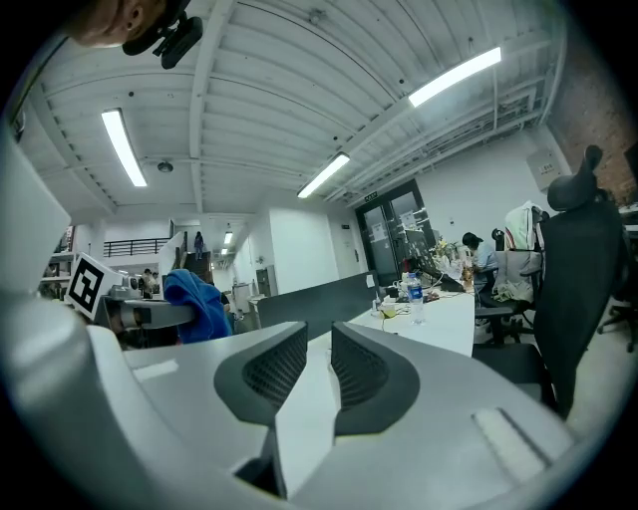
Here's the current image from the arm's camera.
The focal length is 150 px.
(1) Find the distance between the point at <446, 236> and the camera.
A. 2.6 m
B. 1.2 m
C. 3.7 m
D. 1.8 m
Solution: A
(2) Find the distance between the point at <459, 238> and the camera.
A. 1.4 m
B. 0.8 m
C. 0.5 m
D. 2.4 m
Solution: D
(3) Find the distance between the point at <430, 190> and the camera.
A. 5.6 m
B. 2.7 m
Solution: B
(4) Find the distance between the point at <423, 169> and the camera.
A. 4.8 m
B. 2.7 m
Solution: B
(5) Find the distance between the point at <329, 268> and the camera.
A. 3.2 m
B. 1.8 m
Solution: A
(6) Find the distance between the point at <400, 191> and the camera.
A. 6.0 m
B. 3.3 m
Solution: B
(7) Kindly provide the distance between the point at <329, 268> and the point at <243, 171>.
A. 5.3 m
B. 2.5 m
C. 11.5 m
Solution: B
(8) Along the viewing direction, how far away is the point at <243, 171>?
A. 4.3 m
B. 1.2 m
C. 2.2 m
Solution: C
